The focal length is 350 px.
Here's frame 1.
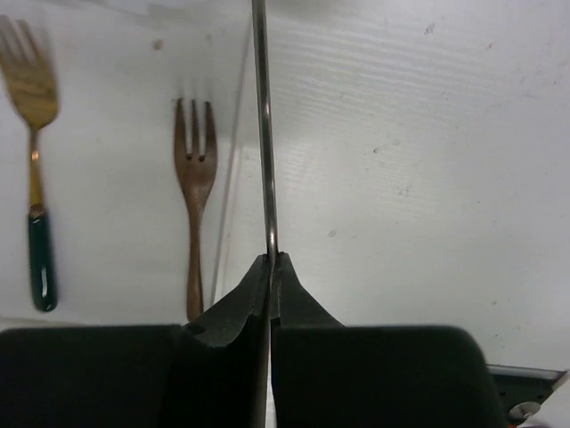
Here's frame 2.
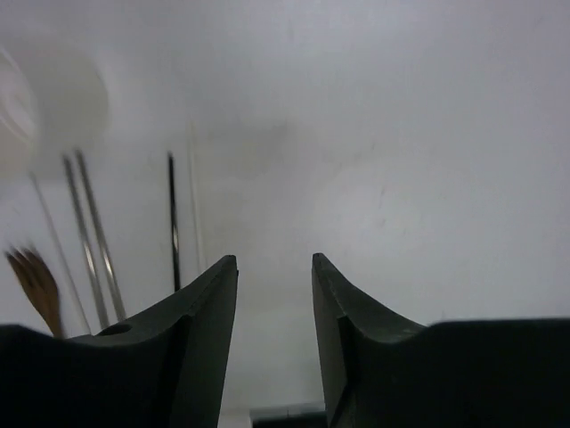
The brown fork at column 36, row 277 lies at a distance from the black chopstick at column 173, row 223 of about 0.115 metres.
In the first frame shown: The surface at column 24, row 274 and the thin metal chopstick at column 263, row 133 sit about 0.192 metres from each other.
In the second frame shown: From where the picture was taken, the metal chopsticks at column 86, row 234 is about 0.258 metres away.
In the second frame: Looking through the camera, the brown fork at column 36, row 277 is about 0.264 metres away.
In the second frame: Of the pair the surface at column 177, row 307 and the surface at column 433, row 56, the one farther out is the surface at column 433, row 56.
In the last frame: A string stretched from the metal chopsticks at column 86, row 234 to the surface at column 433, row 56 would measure 0.275 metres.
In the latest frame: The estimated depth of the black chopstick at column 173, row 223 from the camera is 0.260 metres.
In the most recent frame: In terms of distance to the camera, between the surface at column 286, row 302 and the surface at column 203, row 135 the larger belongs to the surface at column 286, row 302.
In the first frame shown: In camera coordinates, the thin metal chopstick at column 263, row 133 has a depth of 0.192 metres.
